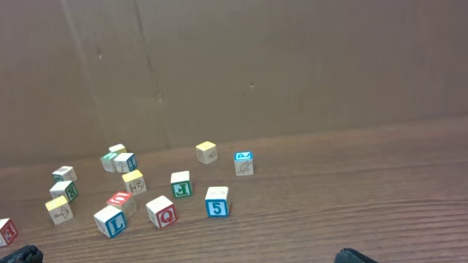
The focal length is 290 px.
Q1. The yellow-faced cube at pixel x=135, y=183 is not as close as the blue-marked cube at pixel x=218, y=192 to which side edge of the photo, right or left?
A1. Right

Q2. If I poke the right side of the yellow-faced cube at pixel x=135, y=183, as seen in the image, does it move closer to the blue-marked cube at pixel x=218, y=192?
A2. No

